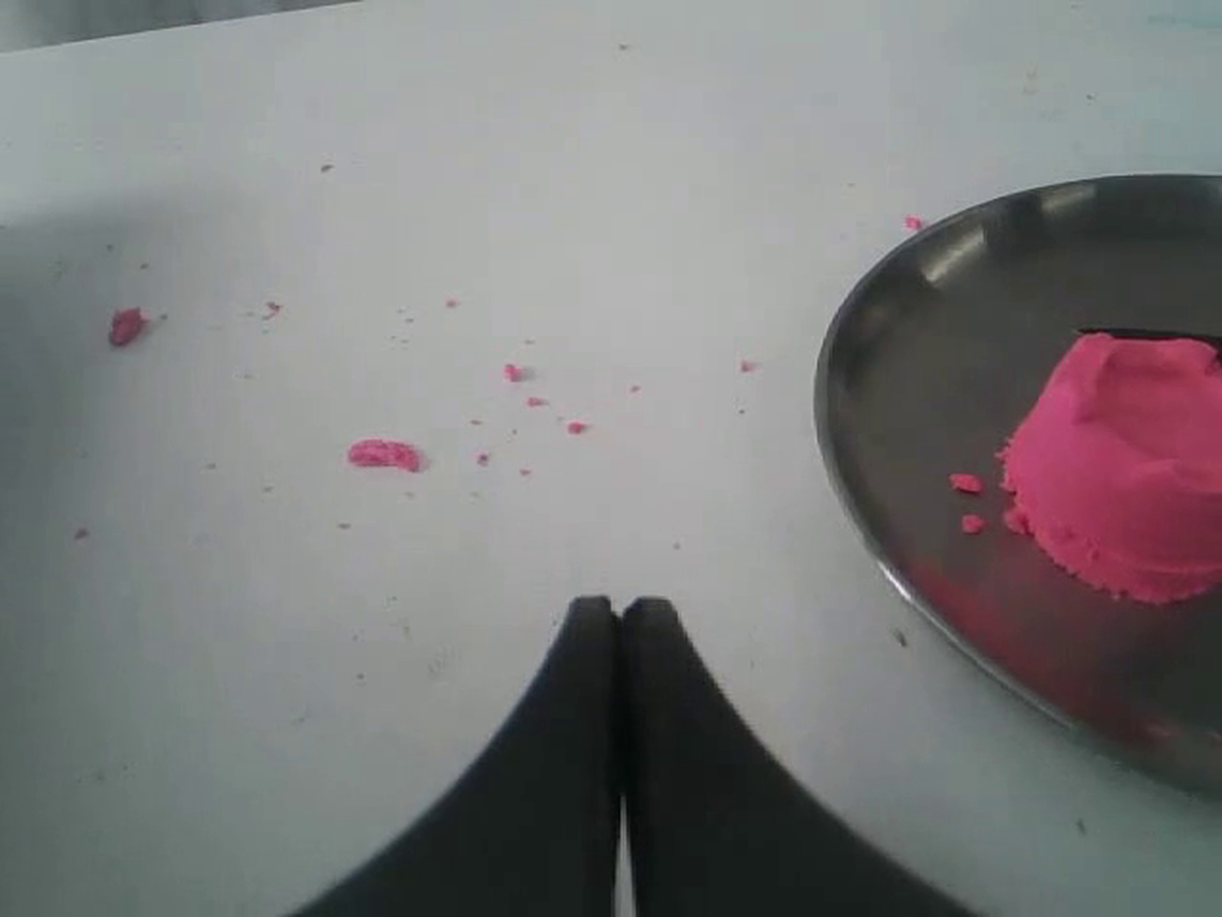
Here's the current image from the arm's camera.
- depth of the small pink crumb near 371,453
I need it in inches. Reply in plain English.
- That's 13.1 in.
